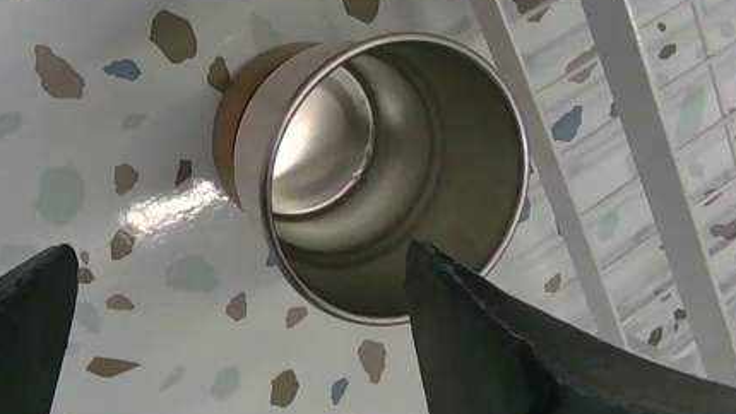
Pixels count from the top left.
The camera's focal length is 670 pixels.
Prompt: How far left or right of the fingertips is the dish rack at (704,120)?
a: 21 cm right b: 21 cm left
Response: a

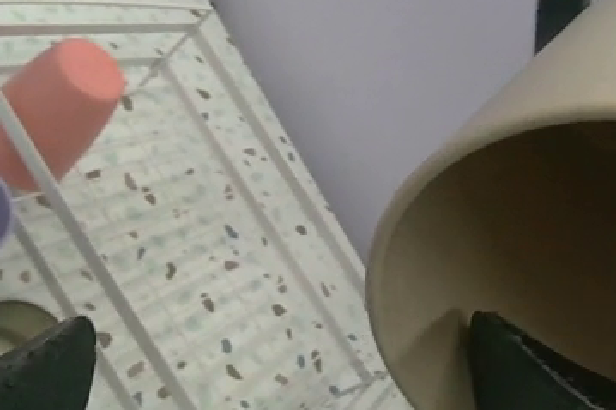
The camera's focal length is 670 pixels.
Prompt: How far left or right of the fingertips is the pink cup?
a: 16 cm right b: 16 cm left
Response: b

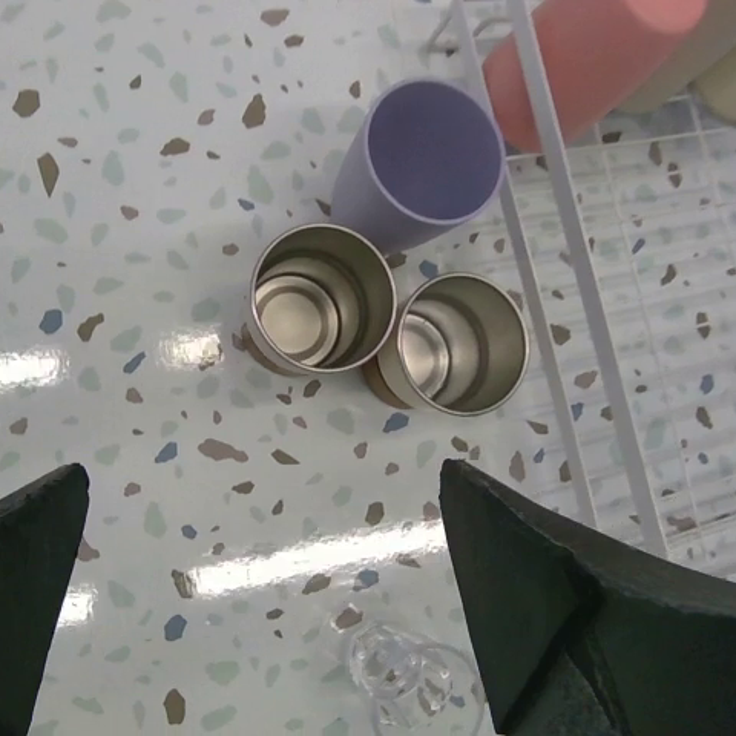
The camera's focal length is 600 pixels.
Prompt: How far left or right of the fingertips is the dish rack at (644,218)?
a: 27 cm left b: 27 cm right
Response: b

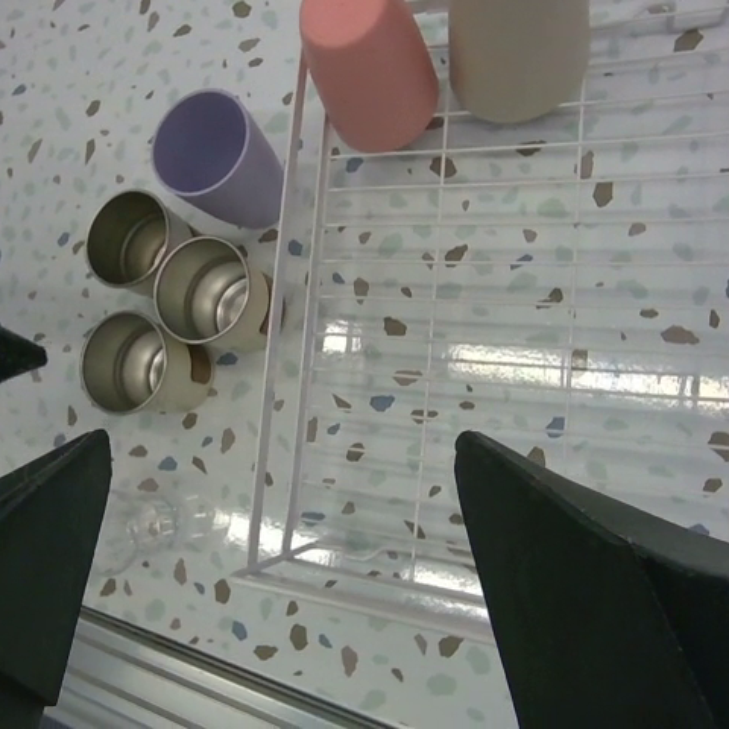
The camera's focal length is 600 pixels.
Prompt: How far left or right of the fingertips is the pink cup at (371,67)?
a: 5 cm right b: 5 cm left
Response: a

